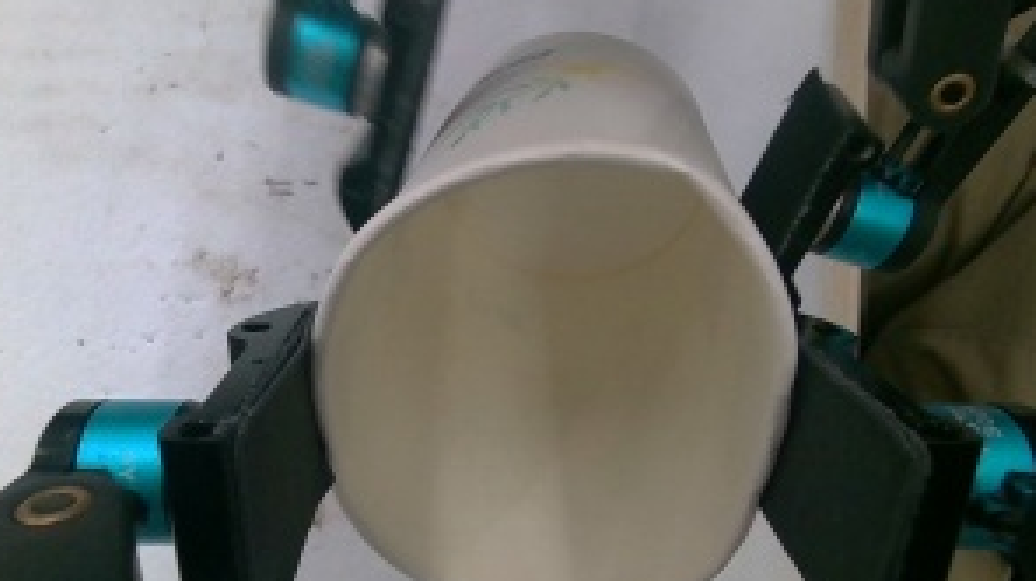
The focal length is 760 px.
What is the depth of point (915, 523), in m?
0.07
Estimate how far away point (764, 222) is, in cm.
11.7
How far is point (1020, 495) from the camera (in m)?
0.07
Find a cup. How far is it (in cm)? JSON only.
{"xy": [554, 327], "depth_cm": 14.9}
